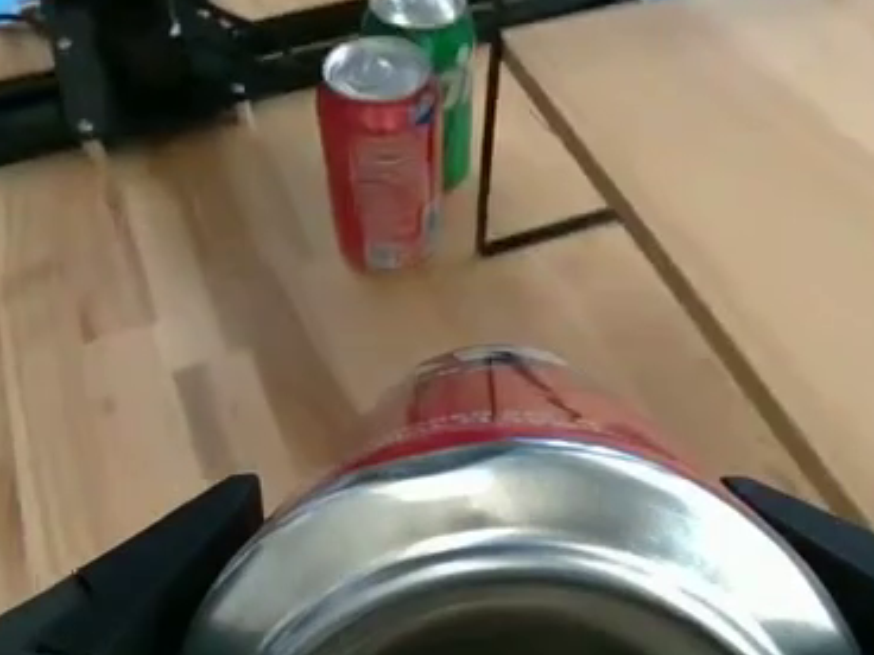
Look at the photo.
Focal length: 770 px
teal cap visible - No.
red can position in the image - (378,150)
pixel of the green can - (428,43)
